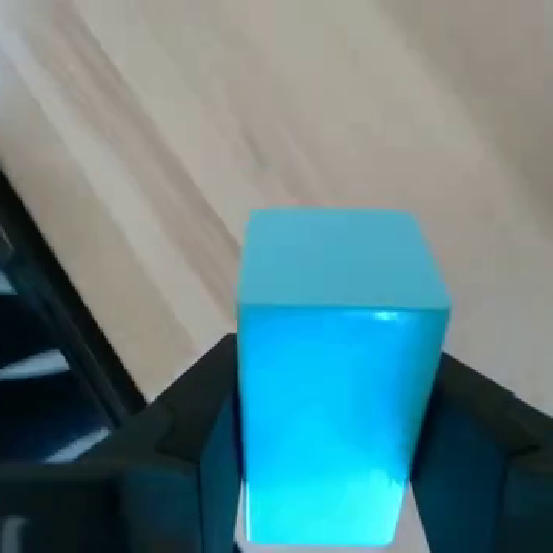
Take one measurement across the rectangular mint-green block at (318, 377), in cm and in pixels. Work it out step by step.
True span ≈ 2.9 cm
Opposite edges: (240, 377), (435, 377)
Span in pixels = 435 - 240 = 195 px
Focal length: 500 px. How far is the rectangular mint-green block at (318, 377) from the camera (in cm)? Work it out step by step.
Depth = focal length × true span / span in pixels = 500 × 2.9 / 195 = 7.4 cm
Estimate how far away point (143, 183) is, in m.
0.226
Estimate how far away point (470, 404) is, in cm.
7.1
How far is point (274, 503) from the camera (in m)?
0.091
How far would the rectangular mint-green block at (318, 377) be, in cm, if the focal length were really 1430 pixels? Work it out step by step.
Depth = focal length × true span / span in pixels = 1430 × 2.9 / 195 = 21.3 cm
